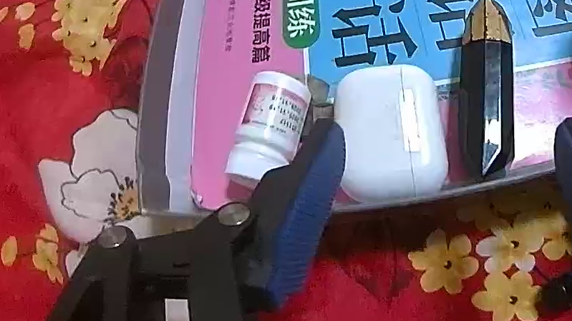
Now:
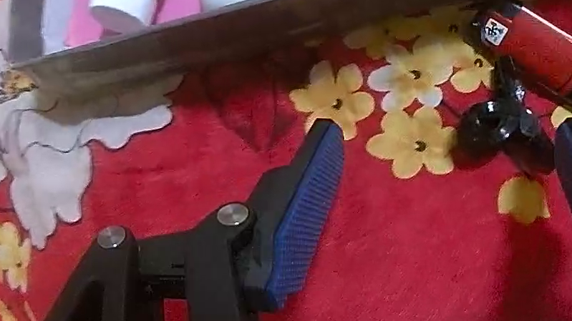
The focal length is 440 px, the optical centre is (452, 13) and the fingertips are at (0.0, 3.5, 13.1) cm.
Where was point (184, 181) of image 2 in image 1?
out of view
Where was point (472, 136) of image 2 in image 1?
[557, 296]
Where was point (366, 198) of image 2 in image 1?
out of view
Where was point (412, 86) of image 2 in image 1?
[511, 253]
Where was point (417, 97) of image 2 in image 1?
[514, 263]
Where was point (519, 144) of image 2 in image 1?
out of view
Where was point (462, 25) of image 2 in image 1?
[554, 203]
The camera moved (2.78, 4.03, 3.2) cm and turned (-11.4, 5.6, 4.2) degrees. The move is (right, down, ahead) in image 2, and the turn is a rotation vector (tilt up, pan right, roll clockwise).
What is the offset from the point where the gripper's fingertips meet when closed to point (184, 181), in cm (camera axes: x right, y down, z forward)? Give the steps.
Match in image 1: out of view, so can't triangulate
Estimated depth ≈ 11.7 cm
Right of the camera ≈ -8.8 cm
Down from the camera ≈ 5.5 cm
From the fingertips = (right, down, depth) - fingertips = (-8.8, 5.5, 11.7) - (0.0, 3.5, 13.1) = (-8.8, 2.0, -1.4) cm
Between the fingers? no
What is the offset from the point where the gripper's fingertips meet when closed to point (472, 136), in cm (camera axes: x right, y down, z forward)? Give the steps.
Match in image 1: (557, 296)
Lens distortion: too large to triangulate
Estimated depth ≈ 13.7 cm
Right of the camera = (x - centre x) * depth / focal length = (472 - 452) * 13.7 / 440 = 0.6 cm
Down from the camera = (y - centre y) * depth / focal length = (136 - 13) * 13.7 / 440 = 3.8 cm
From the fingertips = (right, down, depth) - fingertips = (0.6, 3.8, 13.7) - (0.0, 3.5, 13.1) = (0.6, 0.3, 0.6) cm
Between the fingers? yes
